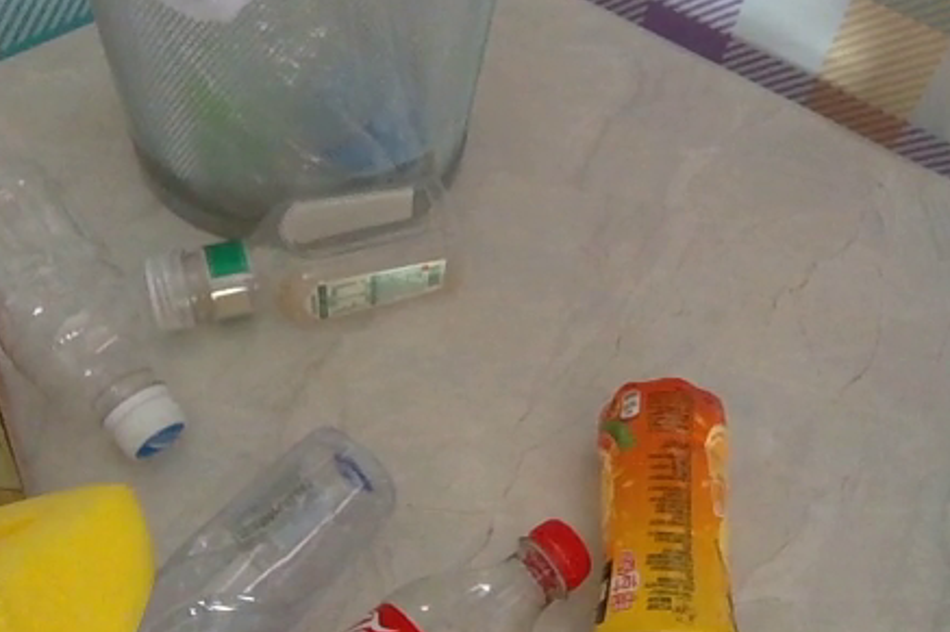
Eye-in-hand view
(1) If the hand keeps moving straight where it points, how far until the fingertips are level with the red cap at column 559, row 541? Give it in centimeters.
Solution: 19.7
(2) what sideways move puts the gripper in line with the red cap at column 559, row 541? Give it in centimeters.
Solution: left: 0.4
